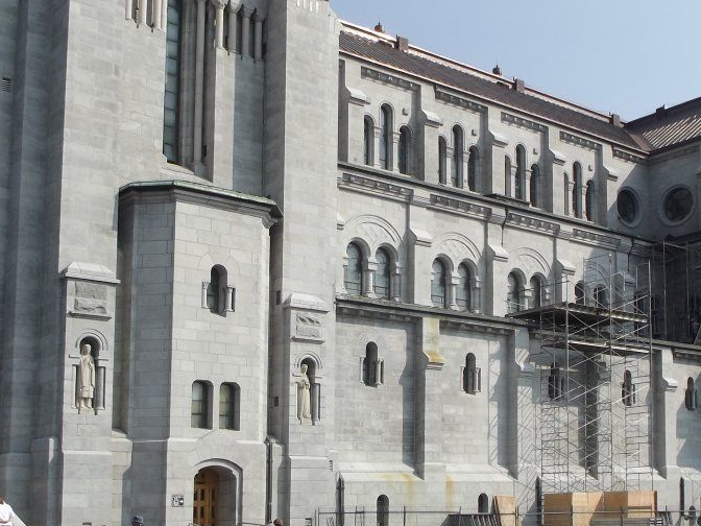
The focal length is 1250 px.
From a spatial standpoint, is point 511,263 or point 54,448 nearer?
point 54,448

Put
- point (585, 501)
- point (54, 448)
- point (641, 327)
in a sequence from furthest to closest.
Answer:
point (641, 327) → point (585, 501) → point (54, 448)

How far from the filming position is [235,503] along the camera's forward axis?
42248 mm

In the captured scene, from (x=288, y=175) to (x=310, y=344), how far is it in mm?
6390

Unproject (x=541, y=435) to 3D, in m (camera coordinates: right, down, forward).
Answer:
(8.32, 7.51, 54.12)

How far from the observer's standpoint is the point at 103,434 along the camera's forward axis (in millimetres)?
40281

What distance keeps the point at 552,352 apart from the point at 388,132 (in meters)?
13.4

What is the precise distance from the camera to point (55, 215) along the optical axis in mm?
41325

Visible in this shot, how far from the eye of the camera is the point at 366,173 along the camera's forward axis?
187 ft

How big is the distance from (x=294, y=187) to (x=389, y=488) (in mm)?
12017

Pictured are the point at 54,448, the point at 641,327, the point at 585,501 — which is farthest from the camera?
the point at 641,327

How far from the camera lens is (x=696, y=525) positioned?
58.3 metres

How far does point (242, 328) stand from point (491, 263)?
21045mm

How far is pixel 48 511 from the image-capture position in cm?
3916

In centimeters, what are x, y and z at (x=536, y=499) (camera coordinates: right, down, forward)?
(788, 1000, 5272)

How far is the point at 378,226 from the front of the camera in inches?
2251

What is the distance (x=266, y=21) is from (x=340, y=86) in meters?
10.4

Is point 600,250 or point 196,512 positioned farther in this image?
point 600,250

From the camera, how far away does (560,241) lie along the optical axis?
6537 cm

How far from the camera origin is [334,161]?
160 feet

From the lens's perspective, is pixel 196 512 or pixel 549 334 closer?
pixel 196 512

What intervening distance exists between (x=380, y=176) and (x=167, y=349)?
19160 mm

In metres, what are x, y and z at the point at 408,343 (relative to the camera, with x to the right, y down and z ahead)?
(2.34, 3.27, 50.55)
